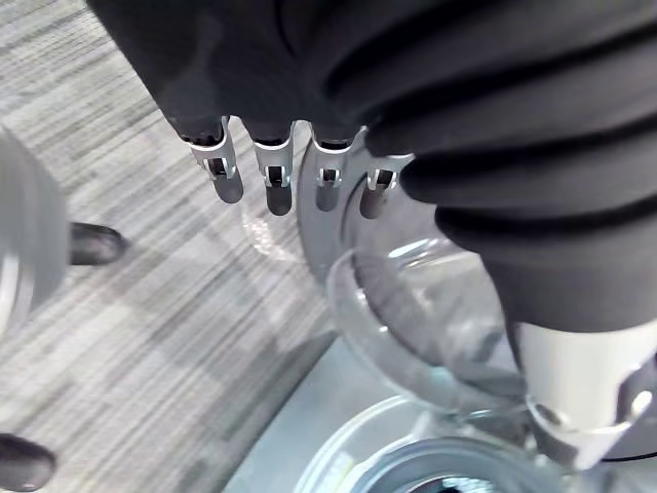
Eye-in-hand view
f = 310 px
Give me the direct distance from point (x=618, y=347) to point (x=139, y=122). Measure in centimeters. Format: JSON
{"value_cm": 73.9}
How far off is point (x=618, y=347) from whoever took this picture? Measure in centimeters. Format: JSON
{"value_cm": 10.5}
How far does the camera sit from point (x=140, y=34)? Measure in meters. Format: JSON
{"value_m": 0.060}
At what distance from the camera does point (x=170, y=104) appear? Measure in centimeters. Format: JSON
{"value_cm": 8.6}
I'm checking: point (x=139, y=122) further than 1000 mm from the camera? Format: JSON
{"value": false}
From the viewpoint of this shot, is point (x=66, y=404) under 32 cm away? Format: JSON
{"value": false}
